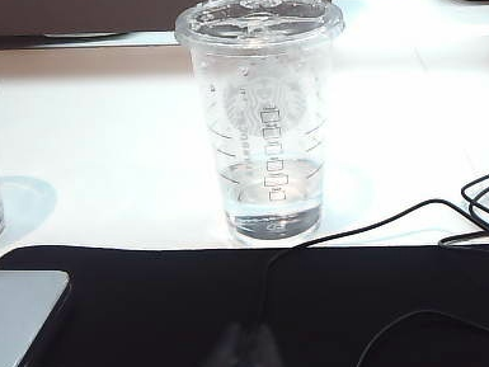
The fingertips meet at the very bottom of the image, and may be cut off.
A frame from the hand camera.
Along the gripper's forward direction, how far do the fingertips have left to the cup lid at <257, 20>?
=> about 239mm
